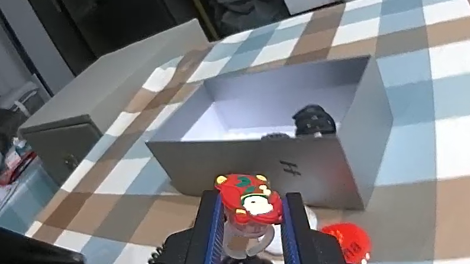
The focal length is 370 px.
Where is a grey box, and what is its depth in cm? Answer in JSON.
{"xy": [338, 160], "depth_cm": 21.0}
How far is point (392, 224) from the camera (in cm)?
20.5
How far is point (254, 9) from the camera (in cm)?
205.4
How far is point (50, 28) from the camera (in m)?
2.64
